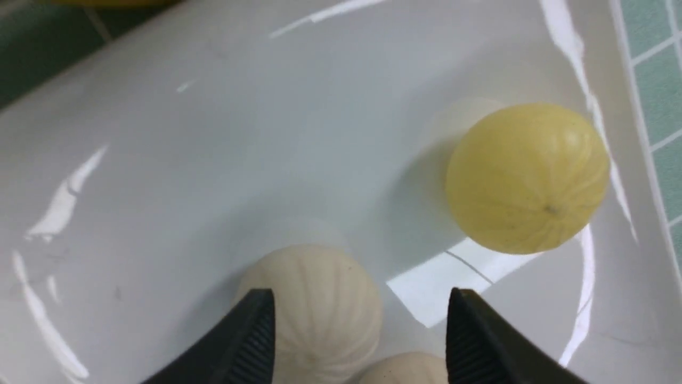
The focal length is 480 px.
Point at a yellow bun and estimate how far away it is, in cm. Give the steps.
Location: (527, 176)
Opposite edges: (452, 213), (603, 143)
Apparent size = √((603 - 452)² + (213 - 143)²) = 166 px
Physical size ≈ 5.4 cm
Depth = focal length × physical size / apparent size = 480 × 5.4 / 166 = 15.6 cm
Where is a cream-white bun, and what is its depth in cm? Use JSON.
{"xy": [319, 303], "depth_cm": 14.7}
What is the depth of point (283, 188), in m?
0.170
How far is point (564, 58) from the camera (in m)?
0.189
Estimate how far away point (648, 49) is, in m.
0.198
